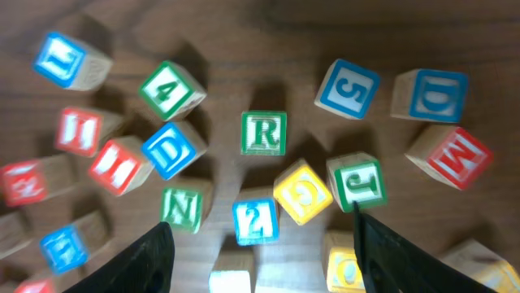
For this image, determine the depth of the yellow block @ <344, 273>. Tell me briefly.
Answer: The depth is 0.181 m.
Would you mind estimating how wide the blue block @ <168, 150> is? Tell me briefly.
Answer: 0.030 m wide.
Quick one: depth of the blue block @ <168, 150>? Tell me briefly.
Answer: Maybe 0.184 m.
